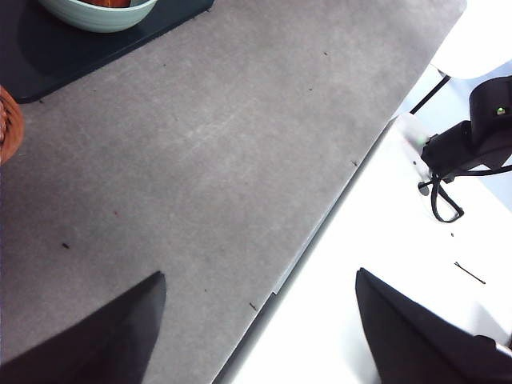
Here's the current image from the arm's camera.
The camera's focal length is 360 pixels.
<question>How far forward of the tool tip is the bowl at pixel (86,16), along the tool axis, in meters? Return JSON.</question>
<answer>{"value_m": 0.214}</answer>
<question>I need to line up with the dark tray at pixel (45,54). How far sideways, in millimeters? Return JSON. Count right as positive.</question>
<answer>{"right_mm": -185}</answer>
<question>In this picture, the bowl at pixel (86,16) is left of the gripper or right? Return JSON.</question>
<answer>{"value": "left"}</answer>
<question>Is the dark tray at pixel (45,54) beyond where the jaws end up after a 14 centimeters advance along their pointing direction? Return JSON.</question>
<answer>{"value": true}</answer>
